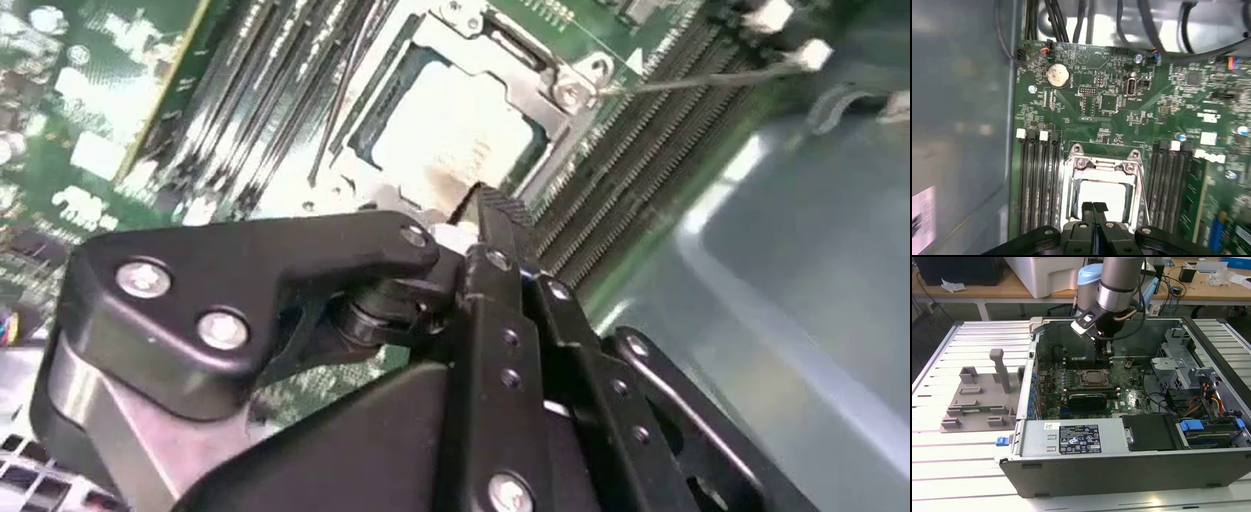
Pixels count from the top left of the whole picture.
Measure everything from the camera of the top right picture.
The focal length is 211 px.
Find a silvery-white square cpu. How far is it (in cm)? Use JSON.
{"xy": [1102, 193], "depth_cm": 20.0}
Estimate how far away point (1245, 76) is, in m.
0.189
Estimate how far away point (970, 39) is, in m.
0.126
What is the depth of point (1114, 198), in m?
0.200
